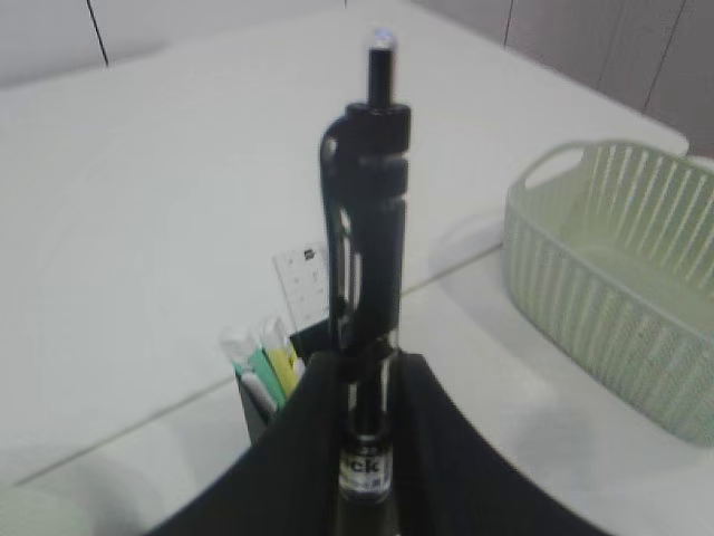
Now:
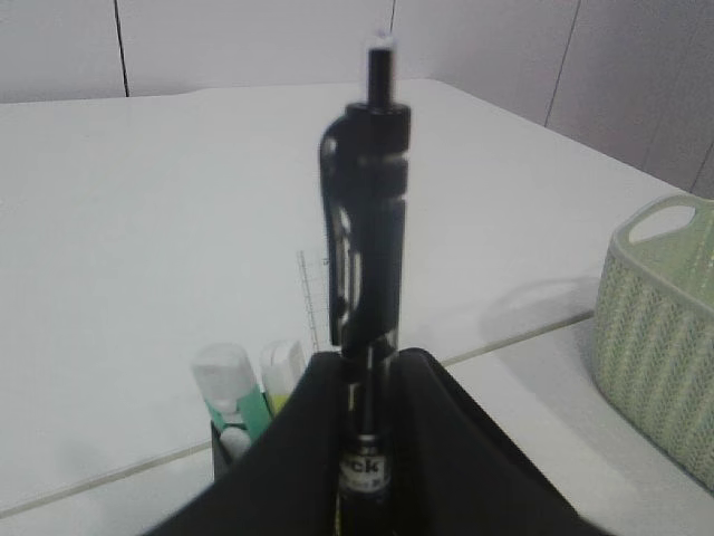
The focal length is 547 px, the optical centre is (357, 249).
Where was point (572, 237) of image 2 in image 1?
[508, 169]
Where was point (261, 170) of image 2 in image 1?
[241, 137]
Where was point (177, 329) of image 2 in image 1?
[197, 292]
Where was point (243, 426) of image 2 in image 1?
[253, 370]
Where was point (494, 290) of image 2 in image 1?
[440, 227]
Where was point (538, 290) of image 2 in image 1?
[475, 223]
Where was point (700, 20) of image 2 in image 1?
out of view
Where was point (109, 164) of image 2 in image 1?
[111, 149]
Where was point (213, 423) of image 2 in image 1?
[235, 368]
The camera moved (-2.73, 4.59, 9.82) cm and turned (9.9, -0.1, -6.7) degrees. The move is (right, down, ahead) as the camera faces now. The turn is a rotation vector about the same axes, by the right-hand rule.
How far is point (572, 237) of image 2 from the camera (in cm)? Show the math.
In image 1: (508, 169)
Lens distortion: small
Corrected for the turn = (508, 169) rotated by (-9.9, 0.1, 6.7) degrees = (511, 282)
Parallax in x = 511 - 572 = -61 px
Pixels from centre = 511 - 357 = 154 px
Depth = (focal length * move right - pixels from centre * move ahead) / parallax = (547 * (-2.73) - 154 * 9.82) / (-61) = (-1493.31 - 1512.28) / (-61) = -3005.59 / (-61) = 49.3 cm
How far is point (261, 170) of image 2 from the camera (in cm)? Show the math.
In image 1: (241, 137)
Lens distortion: small
Corrected for the turn = (241, 137) rotated by (-9.9, 0.1, 6.7) degrees = (253, 221)
Parallax in y = 221 - 170 = 51 px
Pixels from centre = 221 - 249 = -28 px
Depth = (focal length * move down - pixels from centre * move ahead) / parallax = (547 * 4.59 - (-28) * 9.82) / 51 = (2510.73 - (-274.96)) / 51 = 2785.69 / 51 = 54.6 cm
